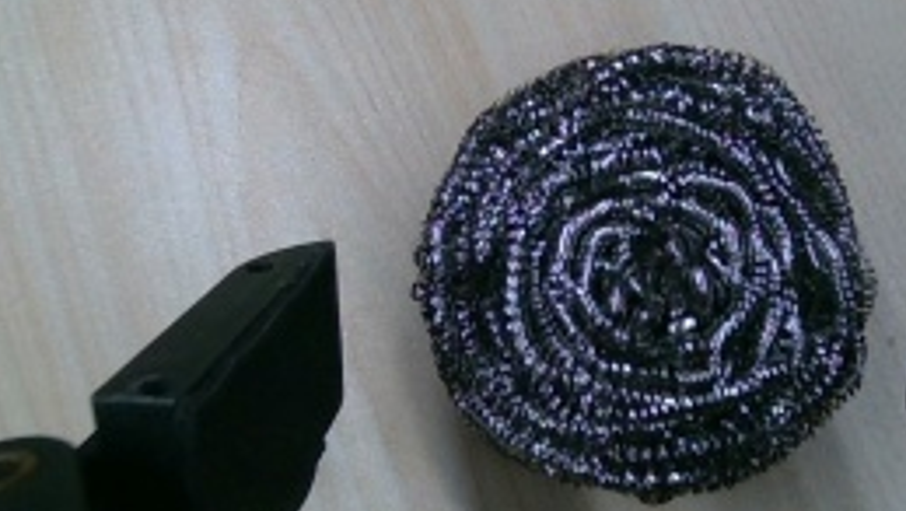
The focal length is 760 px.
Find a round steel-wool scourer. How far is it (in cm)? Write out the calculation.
Pixel: (641, 288)
Opposite edges: (573, 65), (708, 489)
Span in the image = √((708 - 573)² + (489 - 65)²) = 445 px
True span ≈ 5.5 cm
Depth = focal length · true span / span in the image = 760 · 5.5 / 445 = 9.4 cm
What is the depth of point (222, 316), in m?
0.076
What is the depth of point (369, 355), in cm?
12.8
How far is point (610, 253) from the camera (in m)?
0.091
